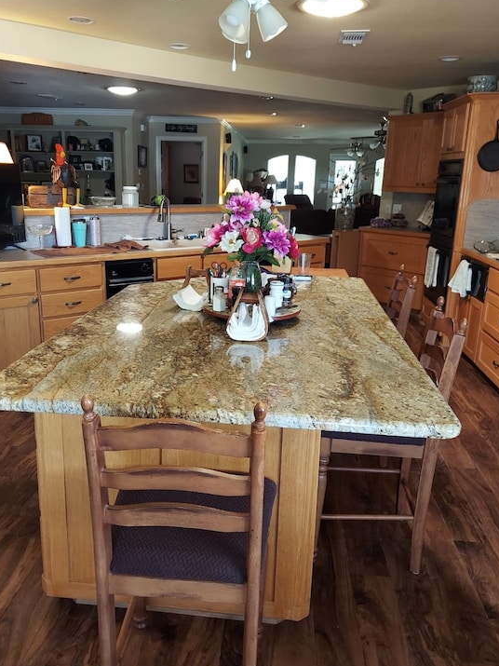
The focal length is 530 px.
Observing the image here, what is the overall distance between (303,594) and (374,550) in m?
0.55

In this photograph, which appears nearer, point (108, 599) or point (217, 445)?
point (217, 445)

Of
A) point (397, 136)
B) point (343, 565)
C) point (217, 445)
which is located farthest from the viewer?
point (397, 136)

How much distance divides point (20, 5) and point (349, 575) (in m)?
3.69

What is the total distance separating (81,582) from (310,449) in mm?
907

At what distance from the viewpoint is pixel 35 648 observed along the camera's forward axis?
65.8 inches

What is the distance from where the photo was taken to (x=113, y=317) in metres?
2.29

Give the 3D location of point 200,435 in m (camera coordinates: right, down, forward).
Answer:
(-0.10, 0.20, 1.06)

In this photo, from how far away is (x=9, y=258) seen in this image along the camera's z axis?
359 centimetres

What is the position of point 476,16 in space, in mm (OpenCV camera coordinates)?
(1409, -1970, 3330)

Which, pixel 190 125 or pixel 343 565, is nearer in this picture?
pixel 343 565

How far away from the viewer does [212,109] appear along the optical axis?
8858 millimetres

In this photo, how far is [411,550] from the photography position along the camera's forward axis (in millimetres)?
2107

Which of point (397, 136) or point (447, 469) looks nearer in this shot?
point (447, 469)

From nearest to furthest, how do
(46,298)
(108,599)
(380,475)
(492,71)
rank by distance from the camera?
1. (108,599)
2. (380,475)
3. (46,298)
4. (492,71)

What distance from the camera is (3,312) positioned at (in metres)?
3.48

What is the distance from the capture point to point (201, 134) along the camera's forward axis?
1039cm

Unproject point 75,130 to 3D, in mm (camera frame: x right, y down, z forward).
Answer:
(-2971, -3457, 9004)

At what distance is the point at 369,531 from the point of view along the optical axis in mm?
2305

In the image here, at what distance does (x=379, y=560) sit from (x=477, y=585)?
35 cm

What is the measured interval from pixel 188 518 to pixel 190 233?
4.19 m

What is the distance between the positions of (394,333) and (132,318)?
1.10m

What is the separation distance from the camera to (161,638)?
5.67 ft
